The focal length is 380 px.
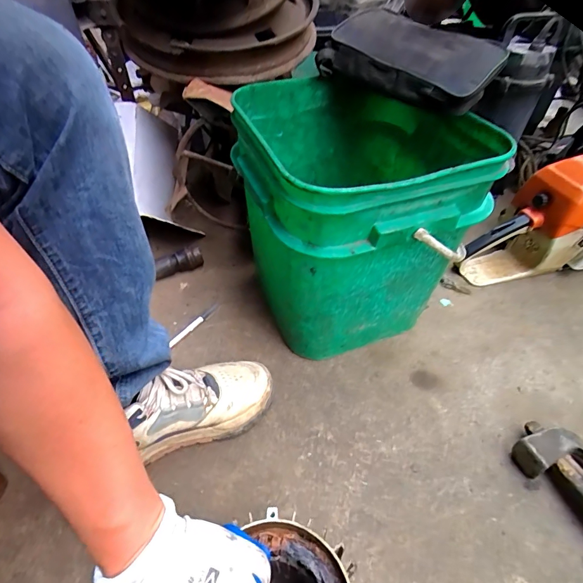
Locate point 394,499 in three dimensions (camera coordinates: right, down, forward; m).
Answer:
(0.130, 0.261, 0.473)

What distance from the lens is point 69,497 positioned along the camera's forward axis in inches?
10.26

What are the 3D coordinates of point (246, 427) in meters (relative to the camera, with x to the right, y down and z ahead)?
(-0.065, 0.194, 0.535)

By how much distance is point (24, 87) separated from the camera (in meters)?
0.249

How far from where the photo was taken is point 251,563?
11.86 inches

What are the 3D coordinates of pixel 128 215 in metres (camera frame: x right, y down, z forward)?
(-0.147, -0.069, 0.340)

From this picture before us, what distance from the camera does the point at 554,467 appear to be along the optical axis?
0.459 meters

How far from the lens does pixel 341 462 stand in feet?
1.654

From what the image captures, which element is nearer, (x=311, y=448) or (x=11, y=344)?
(x=11, y=344)

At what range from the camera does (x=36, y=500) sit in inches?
18.73

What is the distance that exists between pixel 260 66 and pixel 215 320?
1.382 ft

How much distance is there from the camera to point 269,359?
626mm

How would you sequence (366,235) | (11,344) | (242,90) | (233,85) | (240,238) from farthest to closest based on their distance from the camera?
(240,238) > (233,85) > (242,90) > (366,235) > (11,344)

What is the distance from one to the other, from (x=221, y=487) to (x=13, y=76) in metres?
0.480

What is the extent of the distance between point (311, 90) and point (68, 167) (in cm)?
37.1

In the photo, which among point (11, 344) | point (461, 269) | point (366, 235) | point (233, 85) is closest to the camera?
point (11, 344)

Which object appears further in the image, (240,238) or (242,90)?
(240,238)

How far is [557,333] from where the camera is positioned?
601 millimetres

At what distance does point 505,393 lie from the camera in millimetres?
548

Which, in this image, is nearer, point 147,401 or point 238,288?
point 147,401

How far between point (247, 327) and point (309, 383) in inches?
6.24

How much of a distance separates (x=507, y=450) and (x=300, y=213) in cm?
41.6

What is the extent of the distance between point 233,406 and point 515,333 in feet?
1.525
